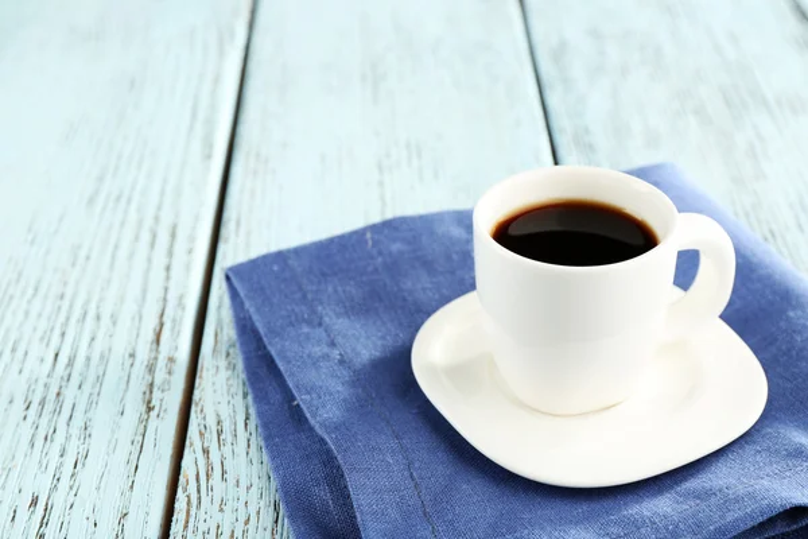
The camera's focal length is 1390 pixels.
the white saucer near (598, 439) real-world length: 11 cm
the cup rim near (574, 267) real-world length: 7 cm
the cup rim near (574, 267) z distance from camera: 43 cm
